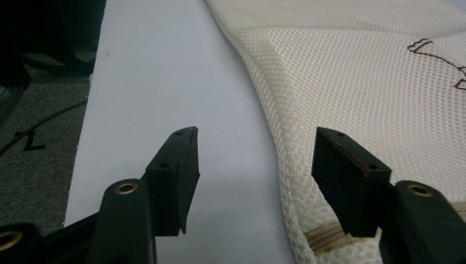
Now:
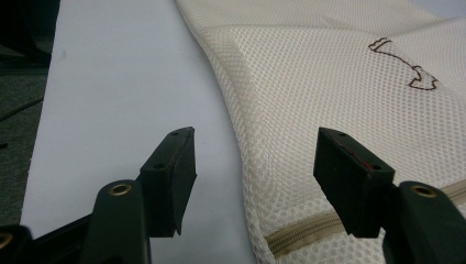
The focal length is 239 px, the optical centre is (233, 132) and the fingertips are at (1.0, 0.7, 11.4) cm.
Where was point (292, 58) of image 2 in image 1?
[327, 58]
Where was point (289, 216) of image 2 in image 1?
[330, 212]
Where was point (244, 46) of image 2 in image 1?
[278, 46]
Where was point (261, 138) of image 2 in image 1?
[298, 133]
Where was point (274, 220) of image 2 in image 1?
[314, 216]
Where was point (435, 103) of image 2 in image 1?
out of view
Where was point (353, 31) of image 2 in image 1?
[390, 32]
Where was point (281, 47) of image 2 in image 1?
[316, 47]
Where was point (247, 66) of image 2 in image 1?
[283, 64]
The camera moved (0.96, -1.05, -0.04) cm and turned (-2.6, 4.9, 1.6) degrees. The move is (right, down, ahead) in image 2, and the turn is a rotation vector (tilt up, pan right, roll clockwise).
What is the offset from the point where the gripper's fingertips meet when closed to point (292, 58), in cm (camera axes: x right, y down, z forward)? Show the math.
Match in image 1: (327, 58)
Lens distortion: small
Corrected for the turn = (327, 58) rotated by (2.6, -4.9, -1.6) degrees = (303, 46)
Parallax in y = 46 - 58 = -12 px
Pixels from centre = 46 - 132 = -86 px
Depth = (focal length · move down - pixels from centre · move ahead) / parallax = (239 · (-1.05) - (-86) · (-0.04)) / (-12) = (-250.95 - 3.44) / (-12) = -254.39 / (-12) = 21.2 cm
Right of the camera = (x - centre x) · depth / focal length = (292 - 233) · 21.2 / 239 = 5.2 cm
Down from the camera = (y - centre y) · depth / focal length = (58 - 132) · 21.2 / 239 = -6.6 cm
Offset = (right, down, depth) - fingertips = (5.2, -6.6, 21.2) - (1.0, 0.7, 11.4) = (4.2, -7.3, 9.8) cm
If I closed now, would that point be between the fingertips? no
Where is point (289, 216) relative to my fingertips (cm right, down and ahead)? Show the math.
Match in image 1: (330, 212)
Lens distortion: small
Corrected for the turn = (330, 212) rotated by (2.6, -4.9, -1.6) degrees = (308, 196)
Parallax in y = 196 - 216 = -20 px
Pixels from centre = 196 - 132 = 64 px
Depth = (focal length · move down - pixels from centre · move ahead) / parallax = (239 · (-1.05) - 64 · (-0.04)) / (-20) = (-250.95 - (-2.56)) / (-20) = -248.39 / (-20) = 12.4 cm
Right of the camera = (x - centre x) · depth / focal length = (289 - 233) · 12.4 / 239 = 2.9 cm
Down from the camera = (y - centre y) · depth / focal length = (216 - 132) · 12.4 / 239 = 4.4 cm
Offset = (right, down, depth) - fingertips = (2.9, 4.4, 12.4) - (1.0, 0.7, 11.4) = (1.9, 3.7, 1.0) cm
If I closed now, would that point be between the fingertips? no
